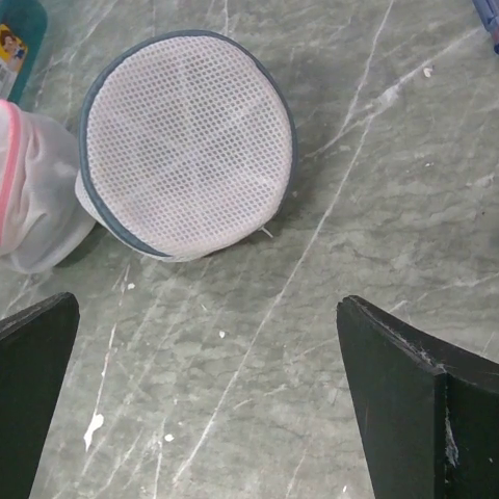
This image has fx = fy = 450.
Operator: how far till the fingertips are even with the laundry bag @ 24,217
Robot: ~0.201 metres
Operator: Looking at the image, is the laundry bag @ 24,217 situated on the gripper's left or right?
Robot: left
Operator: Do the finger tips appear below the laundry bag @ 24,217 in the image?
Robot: yes
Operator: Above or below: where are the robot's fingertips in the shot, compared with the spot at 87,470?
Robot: above
